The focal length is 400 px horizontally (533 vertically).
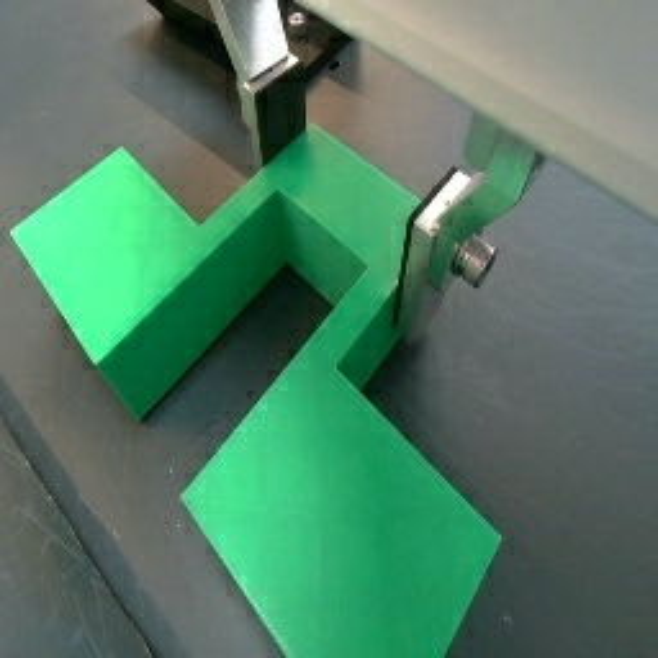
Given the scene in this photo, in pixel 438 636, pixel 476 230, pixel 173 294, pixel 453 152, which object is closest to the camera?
pixel 438 636

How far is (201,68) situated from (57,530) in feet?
0.66

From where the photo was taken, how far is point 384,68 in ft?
0.74

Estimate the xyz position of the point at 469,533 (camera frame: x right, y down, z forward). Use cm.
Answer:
(3.6, 3.8, 9.8)

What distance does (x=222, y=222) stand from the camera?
5.78 inches

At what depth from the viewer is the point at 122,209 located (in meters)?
0.15

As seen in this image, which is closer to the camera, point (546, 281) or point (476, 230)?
point (476, 230)

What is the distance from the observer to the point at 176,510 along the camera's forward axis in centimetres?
12.6

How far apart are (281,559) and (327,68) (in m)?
0.20

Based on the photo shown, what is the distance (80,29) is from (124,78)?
64mm

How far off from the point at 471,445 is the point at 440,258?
48 mm

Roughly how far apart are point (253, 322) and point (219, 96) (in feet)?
0.39

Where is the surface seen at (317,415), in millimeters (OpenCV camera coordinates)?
(-1, 18, 113)

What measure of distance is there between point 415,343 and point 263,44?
0.10 meters

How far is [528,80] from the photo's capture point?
0.201 feet

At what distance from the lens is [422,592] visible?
9.3 cm

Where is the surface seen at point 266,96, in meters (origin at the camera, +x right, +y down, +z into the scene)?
(-0.020, -0.063, 0.145)

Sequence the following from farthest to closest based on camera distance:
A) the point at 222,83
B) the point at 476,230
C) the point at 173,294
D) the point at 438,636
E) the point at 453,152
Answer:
the point at 222,83
the point at 453,152
the point at 173,294
the point at 476,230
the point at 438,636

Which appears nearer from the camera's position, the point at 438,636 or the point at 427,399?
the point at 438,636

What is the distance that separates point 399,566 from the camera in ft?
0.32

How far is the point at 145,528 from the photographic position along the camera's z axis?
0.12 m

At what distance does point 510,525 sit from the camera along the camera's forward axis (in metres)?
0.12

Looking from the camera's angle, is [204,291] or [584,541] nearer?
[584,541]
